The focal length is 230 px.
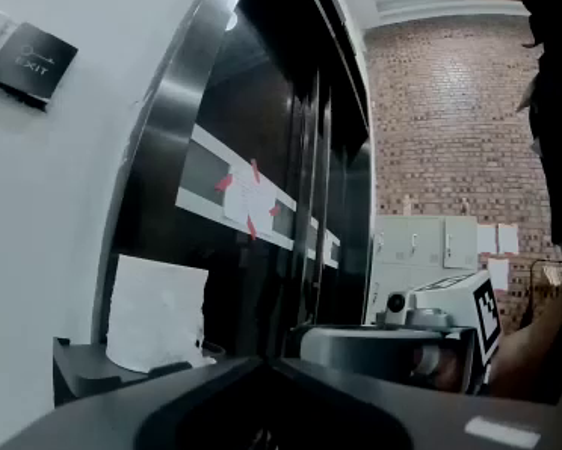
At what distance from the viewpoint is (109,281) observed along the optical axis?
206 millimetres

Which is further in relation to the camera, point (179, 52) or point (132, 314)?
point (179, 52)

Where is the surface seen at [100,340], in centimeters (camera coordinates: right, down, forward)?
(-19.8, 12.4, 18.8)

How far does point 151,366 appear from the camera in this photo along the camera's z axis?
0.156 m

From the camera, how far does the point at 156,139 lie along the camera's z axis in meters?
0.265

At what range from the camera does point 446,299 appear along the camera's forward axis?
15.4 cm

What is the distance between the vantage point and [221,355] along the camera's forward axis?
0.737 feet

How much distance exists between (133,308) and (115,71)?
0.314m

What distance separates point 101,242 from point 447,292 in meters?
0.343

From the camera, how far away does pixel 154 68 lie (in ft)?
0.923

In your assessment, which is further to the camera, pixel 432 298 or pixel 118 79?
pixel 118 79

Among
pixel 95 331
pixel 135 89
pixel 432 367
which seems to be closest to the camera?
pixel 432 367

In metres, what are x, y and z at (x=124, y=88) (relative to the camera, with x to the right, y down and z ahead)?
(-0.207, -0.193, 0.251)

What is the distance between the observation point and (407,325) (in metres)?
0.172

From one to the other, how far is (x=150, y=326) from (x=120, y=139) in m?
0.232

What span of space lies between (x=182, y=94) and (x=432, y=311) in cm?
39.8

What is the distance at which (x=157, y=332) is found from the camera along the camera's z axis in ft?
0.545

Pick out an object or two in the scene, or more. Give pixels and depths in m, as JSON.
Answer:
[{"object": "roll", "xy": [154, 311], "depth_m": 0.169}]
